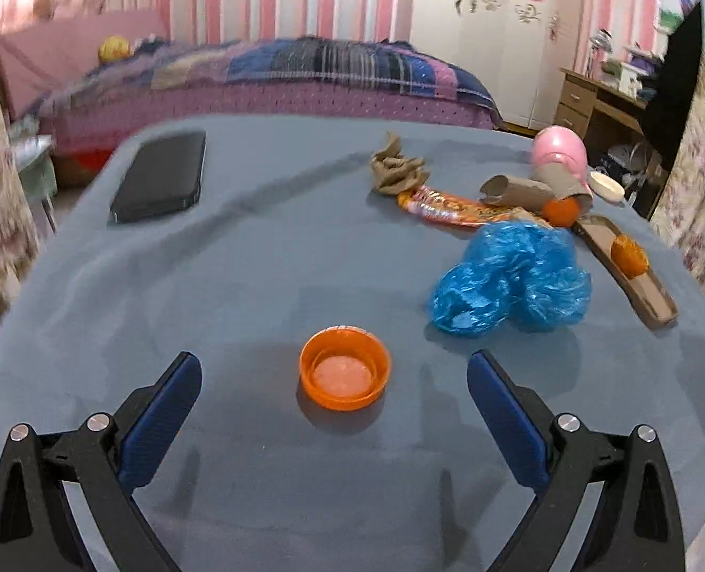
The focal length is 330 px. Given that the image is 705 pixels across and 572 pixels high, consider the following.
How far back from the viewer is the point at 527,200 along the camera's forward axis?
0.821 ft

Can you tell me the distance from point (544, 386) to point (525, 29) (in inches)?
116.03

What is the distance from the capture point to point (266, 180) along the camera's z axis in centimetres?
25.5

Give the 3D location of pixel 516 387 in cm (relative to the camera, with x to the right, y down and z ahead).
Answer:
(4.9, 3.0, 8.4)

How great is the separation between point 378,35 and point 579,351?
313.2cm

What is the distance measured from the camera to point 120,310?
15.1 cm

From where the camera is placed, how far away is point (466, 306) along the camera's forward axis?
15.9 centimetres

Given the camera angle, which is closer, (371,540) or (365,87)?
(371,540)

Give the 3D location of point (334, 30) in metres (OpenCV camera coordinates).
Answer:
(-0.120, -2.270, 2.249)

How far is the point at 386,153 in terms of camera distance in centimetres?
25.6

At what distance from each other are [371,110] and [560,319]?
1104 mm

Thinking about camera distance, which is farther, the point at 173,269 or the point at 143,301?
the point at 173,269

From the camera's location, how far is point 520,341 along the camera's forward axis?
0.168 metres

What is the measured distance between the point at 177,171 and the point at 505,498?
1.057 ft

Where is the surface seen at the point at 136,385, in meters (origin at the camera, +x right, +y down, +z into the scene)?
(-0.100, 0.049, 0.124)

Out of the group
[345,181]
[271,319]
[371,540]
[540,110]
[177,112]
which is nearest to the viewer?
[371,540]

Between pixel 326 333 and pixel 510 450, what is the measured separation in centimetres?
9.6

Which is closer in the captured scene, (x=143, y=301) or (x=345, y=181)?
(x=143, y=301)

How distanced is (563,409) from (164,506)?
0.190m

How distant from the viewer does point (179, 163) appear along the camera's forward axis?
0.834 feet

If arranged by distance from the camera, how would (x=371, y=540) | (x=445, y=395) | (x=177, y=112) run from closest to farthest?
(x=371, y=540), (x=445, y=395), (x=177, y=112)

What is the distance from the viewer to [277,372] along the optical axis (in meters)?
0.144

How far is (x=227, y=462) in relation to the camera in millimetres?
111
